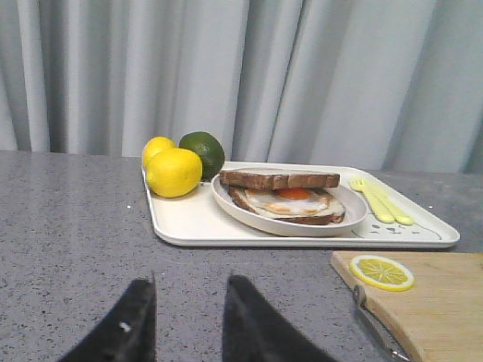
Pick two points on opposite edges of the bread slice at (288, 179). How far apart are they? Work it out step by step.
Real size ≈ 15.1 cm
Edge pixels: (220, 179), (339, 179)
Size in pixels = 339 - 220 = 119 px
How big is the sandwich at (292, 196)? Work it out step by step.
Real size ≈ 14.4 cm
Edge pixels: (228, 192), (337, 199)
Size in pixels = sqrt((337 - 228)^2 + (199 - 192)^2) = 109 px
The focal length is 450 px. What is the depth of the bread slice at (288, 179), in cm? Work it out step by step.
Depth = focal length * real size / size in pixels = 450 * 15.1 / 119 = 57.1 cm
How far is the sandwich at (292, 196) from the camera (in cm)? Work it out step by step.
Depth = focal length * real size / size in pixels = 450 * 14.4 / 109 = 59.4 cm
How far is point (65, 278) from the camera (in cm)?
41.3
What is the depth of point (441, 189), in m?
0.743
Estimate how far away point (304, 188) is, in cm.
59.0
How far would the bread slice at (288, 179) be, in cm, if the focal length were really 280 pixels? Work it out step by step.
Depth = focal length * real size / size in pixels = 280 * 15.1 / 119 = 35.5 cm
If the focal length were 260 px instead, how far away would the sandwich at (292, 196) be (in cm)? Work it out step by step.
Depth = focal length * real size / size in pixels = 260 * 14.4 / 109 = 34.3 cm
